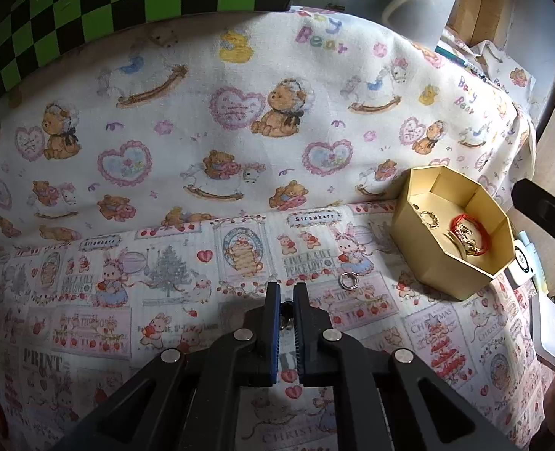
Identify the one closer to the camera: the surface at (302, 380) or the surface at (433, 183). The surface at (302, 380)
Does the camera see the surface at (409, 353) from a shorter distance than the surface at (314, 119)? Reply YES or NO. YES
between the surface at (141, 156) and the surface at (104, 235) which is further from camera The surface at (104, 235)
Is the surface at (285, 372) more than 86 mm from where the picture was taken? Reply YES or NO. YES
